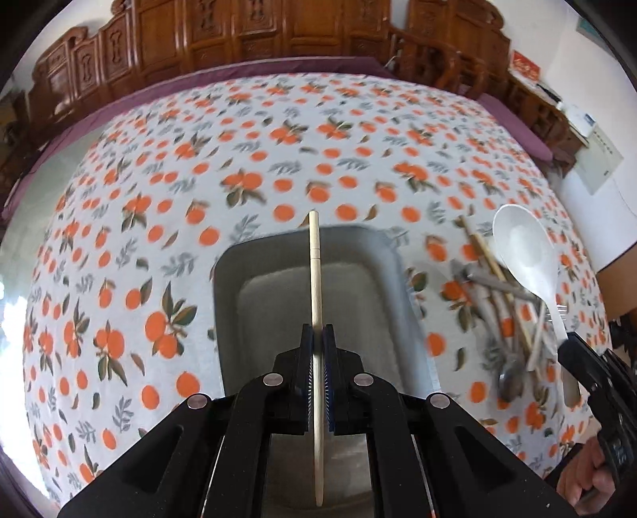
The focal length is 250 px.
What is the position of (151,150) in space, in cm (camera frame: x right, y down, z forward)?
(-25.8, -18.8, 28.1)

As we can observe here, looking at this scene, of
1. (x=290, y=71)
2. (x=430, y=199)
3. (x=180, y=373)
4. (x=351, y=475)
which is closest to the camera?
(x=351, y=475)

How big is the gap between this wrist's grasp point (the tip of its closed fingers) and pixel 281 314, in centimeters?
6.5

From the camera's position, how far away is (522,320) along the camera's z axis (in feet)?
0.655

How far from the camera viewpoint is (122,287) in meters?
0.188

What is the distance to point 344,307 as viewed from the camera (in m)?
0.194

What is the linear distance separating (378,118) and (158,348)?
0.426m

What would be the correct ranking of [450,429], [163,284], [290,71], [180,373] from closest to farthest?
[450,429], [180,373], [163,284], [290,71]

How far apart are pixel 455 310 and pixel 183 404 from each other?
222 mm

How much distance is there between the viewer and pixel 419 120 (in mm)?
350

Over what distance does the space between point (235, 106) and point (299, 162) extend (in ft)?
0.682

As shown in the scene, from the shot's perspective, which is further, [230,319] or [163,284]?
[163,284]

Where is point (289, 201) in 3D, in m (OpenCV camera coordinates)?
(-0.029, -0.071, 0.242)

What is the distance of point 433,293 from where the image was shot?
208mm

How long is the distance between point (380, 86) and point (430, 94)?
14.0 cm

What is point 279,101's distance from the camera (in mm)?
342

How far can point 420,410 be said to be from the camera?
0.226 feet

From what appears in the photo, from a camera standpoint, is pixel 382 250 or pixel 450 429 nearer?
pixel 450 429

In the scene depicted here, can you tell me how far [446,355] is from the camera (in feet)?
0.602

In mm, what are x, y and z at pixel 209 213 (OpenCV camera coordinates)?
(-112, -59, 230)

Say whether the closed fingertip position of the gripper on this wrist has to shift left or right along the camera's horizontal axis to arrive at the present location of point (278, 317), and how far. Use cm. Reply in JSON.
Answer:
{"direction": "left", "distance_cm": 3.1}

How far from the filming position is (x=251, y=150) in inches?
10.90

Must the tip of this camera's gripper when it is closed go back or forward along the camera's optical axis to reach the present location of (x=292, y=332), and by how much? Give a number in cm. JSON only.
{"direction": "forward", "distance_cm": 5.3}

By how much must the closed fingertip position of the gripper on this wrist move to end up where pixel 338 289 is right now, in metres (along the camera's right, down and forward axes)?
(0.017, -0.020, 0.070)

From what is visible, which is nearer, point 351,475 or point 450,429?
point 450,429

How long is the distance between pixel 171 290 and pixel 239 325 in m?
0.076

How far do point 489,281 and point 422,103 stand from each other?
408mm
